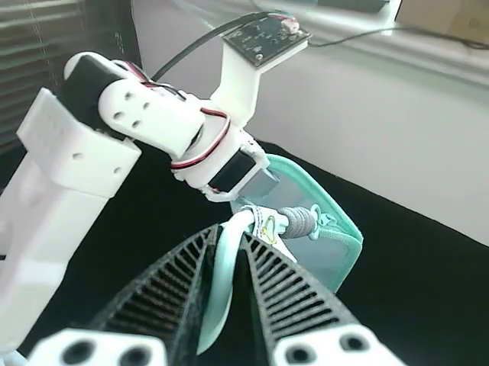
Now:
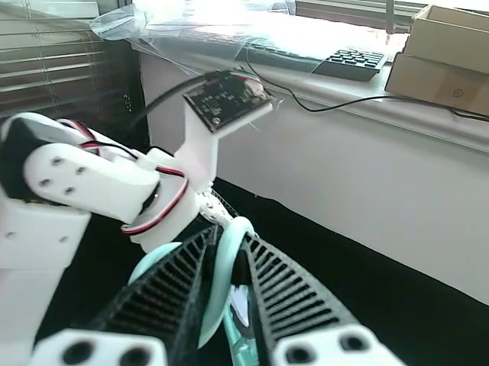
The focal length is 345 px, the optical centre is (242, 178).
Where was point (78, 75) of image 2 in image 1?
[64, 12]
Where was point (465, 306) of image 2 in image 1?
[464, 247]
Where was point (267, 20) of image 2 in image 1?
out of view
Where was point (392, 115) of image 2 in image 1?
[401, 49]
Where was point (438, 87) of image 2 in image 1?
[452, 17]
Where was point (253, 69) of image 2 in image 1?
[252, 0]
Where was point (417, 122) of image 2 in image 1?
[428, 56]
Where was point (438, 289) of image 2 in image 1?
[437, 231]
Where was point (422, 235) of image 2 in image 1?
[424, 178]
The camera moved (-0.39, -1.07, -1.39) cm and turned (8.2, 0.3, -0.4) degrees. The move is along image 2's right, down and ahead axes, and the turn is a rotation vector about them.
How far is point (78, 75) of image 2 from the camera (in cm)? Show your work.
In image 1: (64, 12)
Lens distortion: small
With the camera's turn undone = (64, 12) rotated by (-8.2, -0.3, 0.4) degrees = (73, 68)
Shift in y = 68 - 75 = -7 px, too small to triangulate
Estimated depth: about 70.1 cm
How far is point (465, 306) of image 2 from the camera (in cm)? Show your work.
In image 1: (464, 247)
Lens distortion: small
With the camera's turn undone = (464, 247) rotated by (-8.2, -0.3, 0.4) degrees = (470, 302)
Shift in x = 470 - 465 = 5 px, too small to triangulate
Estimated depth: about 51.7 cm
